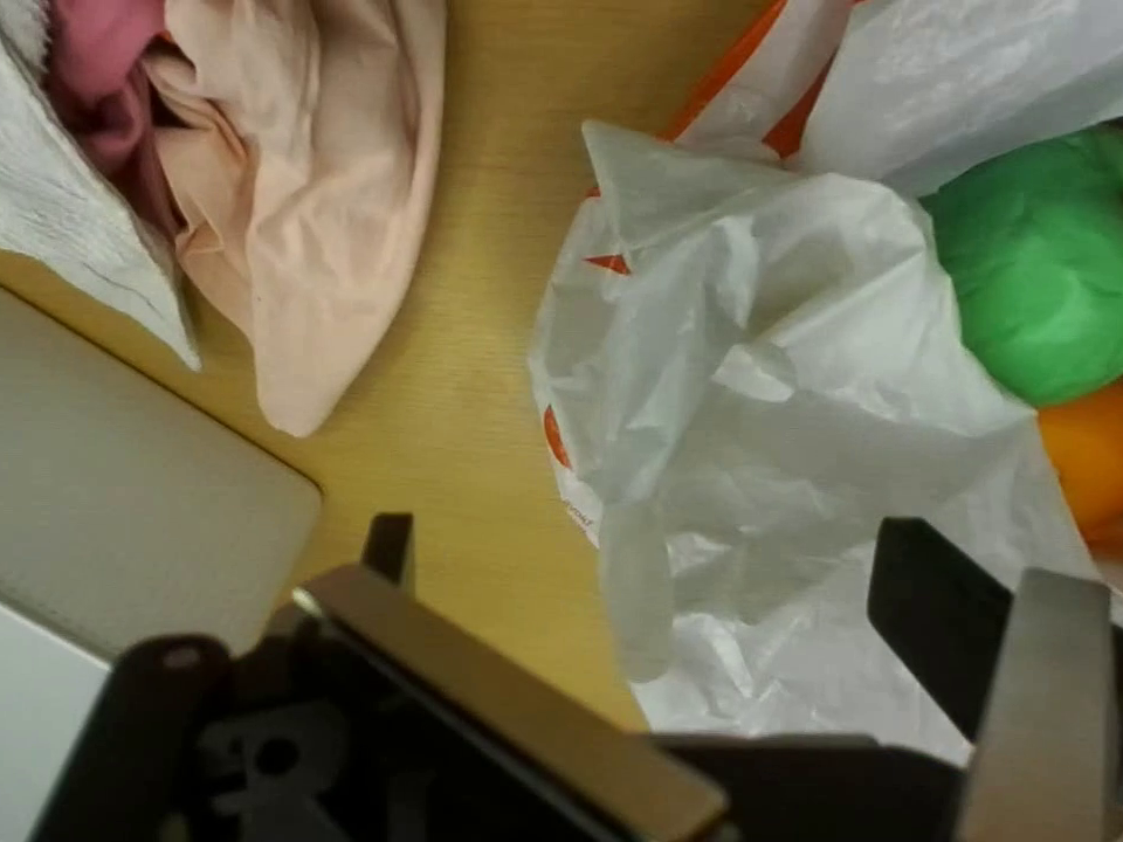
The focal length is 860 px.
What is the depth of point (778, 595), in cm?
22.6
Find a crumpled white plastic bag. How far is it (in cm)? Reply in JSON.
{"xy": [762, 469], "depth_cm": 23.3}
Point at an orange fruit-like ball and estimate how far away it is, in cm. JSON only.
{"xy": [1101, 451], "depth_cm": 30.2}
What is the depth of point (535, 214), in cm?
36.4
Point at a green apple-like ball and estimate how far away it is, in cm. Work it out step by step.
Location: (1065, 263)
Endpoints: (1041, 142), (1113, 379)
Apparent size = sqrt((1113 - 1041)^2 + (379 - 142)^2) = 248 px
Real size ≈ 6.4 cm
Depth = focal length * real size / apparent size = 860 * 6.4 / 248 = 22.2 cm
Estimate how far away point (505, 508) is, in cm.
47.7
